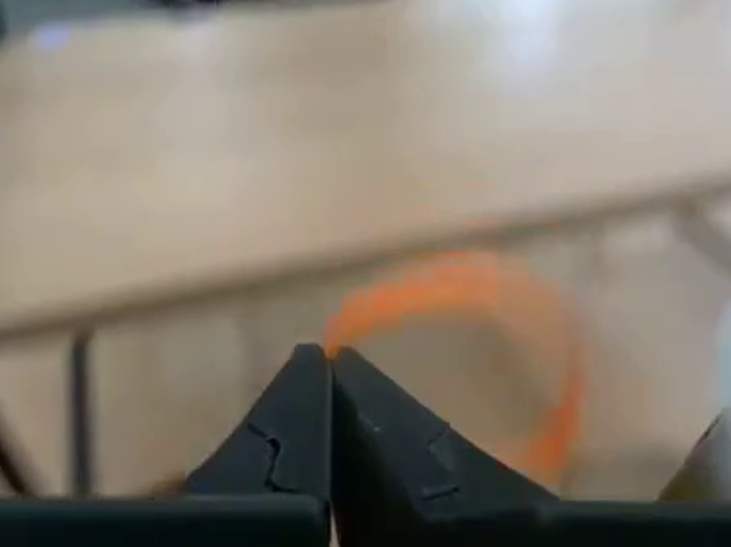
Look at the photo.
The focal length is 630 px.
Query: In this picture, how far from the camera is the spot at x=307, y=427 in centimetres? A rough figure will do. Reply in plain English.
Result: That's 7 centimeters.
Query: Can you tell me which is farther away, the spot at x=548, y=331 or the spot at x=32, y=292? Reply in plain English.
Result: The spot at x=548, y=331, by depth.
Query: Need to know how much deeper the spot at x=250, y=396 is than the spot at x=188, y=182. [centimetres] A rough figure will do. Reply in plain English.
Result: I'd say 11 centimeters.
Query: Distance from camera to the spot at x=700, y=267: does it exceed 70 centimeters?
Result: nope
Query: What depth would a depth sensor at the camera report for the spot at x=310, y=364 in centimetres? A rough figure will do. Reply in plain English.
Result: Close to 10 centimeters.
